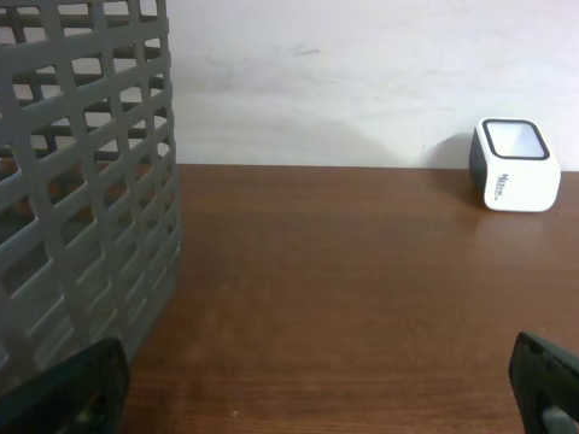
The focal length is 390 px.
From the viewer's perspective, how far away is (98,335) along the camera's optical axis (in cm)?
23.9

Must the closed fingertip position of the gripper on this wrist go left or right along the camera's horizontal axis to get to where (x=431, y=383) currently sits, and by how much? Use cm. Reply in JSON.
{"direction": "right", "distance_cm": 9.7}

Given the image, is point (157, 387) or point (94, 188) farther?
point (157, 387)

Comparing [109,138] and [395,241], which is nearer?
[109,138]

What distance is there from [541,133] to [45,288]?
1.877 ft

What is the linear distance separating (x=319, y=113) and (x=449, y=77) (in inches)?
7.80

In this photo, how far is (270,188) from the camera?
563 millimetres

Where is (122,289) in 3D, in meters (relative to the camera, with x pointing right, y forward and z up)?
(-0.108, 0.263, -0.047)

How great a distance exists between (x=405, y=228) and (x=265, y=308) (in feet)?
0.67

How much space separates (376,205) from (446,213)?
0.09 metres

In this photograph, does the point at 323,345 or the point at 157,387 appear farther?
the point at 323,345

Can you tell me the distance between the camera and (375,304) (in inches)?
13.88

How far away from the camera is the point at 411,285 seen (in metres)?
0.37

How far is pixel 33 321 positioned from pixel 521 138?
0.55 m

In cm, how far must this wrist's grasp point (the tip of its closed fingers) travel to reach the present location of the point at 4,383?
15.1

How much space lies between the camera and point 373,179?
0.58 metres

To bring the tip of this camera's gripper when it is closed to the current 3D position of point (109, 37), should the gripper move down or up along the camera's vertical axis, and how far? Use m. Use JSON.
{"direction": "up", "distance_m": 0.132}

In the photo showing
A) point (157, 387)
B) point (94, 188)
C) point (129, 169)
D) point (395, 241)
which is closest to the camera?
point (94, 188)

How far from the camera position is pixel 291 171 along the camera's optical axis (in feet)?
2.01

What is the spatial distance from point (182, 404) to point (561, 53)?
0.63 meters

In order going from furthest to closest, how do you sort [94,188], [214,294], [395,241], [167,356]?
[395,241] > [214,294] > [167,356] > [94,188]

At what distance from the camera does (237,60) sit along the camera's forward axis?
57.7 cm

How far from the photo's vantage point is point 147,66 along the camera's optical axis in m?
0.26

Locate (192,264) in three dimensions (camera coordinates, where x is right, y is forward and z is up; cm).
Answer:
(-9.9, 41.4, -4.9)

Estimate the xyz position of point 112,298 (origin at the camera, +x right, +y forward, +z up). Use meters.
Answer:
(-0.109, 0.251, -0.050)

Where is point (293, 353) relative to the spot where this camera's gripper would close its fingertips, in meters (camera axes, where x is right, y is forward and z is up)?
(-0.003, 0.214, -0.074)

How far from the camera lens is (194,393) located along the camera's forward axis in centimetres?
28.3
